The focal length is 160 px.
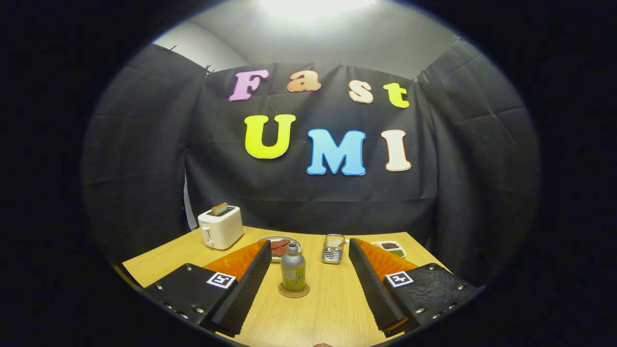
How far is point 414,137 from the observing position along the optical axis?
797 mm

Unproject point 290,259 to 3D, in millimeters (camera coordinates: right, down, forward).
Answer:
(-50, 208, 315)

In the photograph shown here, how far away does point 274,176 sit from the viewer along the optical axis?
0.869 m

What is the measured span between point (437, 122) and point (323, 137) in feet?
2.525

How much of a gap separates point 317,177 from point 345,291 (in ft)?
2.119

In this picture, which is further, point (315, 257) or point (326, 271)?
point (315, 257)

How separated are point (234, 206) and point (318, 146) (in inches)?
22.47

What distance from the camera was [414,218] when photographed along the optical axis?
0.771 meters

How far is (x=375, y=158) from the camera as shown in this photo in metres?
0.820

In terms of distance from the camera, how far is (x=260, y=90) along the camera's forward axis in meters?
0.878

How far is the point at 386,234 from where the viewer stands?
69.8cm

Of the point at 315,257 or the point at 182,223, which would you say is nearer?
the point at 315,257

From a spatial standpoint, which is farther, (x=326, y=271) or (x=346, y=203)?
(x=346, y=203)

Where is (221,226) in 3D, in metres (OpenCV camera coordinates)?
(-0.368, 0.217, 0.536)

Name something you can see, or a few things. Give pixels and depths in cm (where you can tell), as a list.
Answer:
- small dish [391,248]
- wooden table [332,308]
- clear glass cup [332,248]
- white toaster [221,227]: 53.8 cm
- round coaster [294,295]: 32.2 cm

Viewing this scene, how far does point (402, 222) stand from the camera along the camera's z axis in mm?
783

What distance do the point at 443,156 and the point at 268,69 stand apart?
4.513 feet

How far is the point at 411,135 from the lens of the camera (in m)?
0.799
